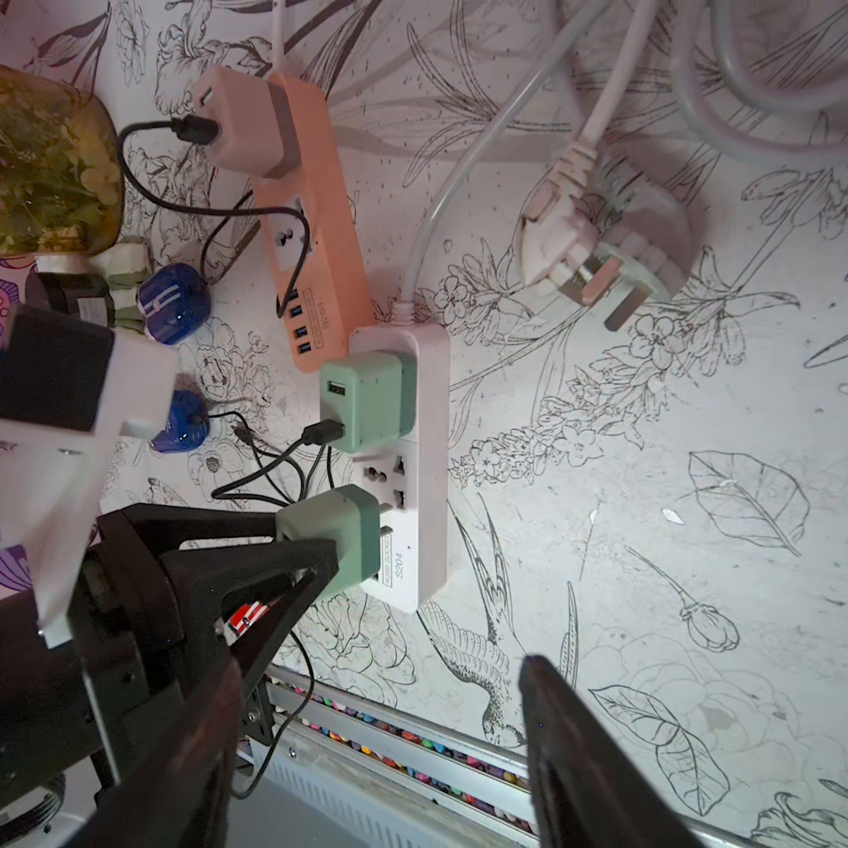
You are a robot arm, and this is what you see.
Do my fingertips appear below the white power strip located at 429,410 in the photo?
Yep.

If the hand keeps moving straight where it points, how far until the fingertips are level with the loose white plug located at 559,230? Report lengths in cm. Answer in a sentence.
For the fingertips to be even with the loose white plug located at 559,230, the arm must advance 14.2 centimeters.

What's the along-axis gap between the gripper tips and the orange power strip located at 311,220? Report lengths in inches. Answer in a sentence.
The approach depth from the fingertips to the orange power strip located at 311,220 is about 9.1 inches.

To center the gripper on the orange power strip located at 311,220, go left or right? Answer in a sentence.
In this image, the orange power strip located at 311,220 sits on the gripper's left.

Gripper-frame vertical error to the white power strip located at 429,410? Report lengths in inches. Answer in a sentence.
The up/down move of the end effector in its own frame that lines it up with the white power strip located at 429,410 is 1.0 inches down.

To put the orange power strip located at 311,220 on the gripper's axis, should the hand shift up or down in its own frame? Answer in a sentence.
For pointing at the orange power strip located at 311,220, the required vertical shift in the gripper's frame is up.

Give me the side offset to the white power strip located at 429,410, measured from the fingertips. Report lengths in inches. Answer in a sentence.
With respect to the gripper tips, the lateral displacement of the white power strip located at 429,410 is 1.0 inches to the right.

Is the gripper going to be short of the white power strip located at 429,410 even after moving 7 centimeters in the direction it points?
Yep.

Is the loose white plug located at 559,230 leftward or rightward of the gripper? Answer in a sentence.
Relative to my fingers, the loose white plug located at 559,230 is on my right.

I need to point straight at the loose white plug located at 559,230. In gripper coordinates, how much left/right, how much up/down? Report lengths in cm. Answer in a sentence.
In the gripper's own frame, pointing the fingers straight at the loose white plug located at 559,230 calls for a shift of 7.1 centimeters to the right and 6.4 centimeters up.

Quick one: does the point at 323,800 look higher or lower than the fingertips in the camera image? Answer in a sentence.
The point at 323,800 is lower in the camera image.

